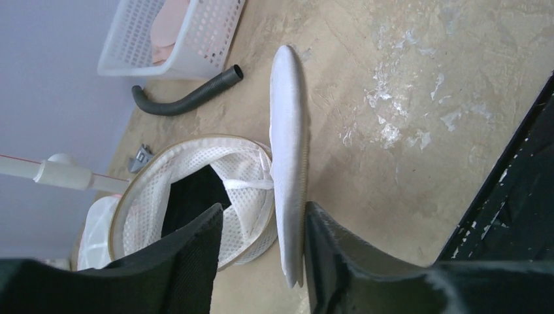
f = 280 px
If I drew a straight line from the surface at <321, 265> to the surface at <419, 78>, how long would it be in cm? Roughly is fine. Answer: 24 cm
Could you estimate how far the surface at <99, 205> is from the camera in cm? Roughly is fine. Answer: 40 cm
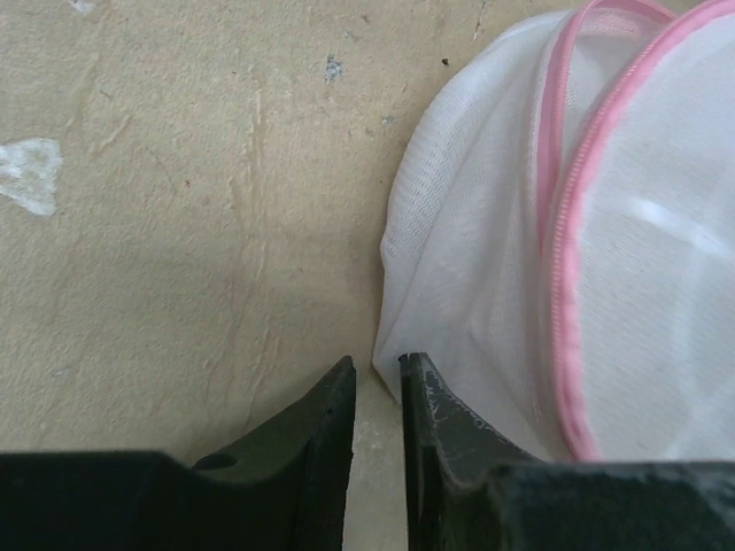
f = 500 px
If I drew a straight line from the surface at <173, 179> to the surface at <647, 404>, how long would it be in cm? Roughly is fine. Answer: 13 cm
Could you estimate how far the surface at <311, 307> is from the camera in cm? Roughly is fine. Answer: 15 cm
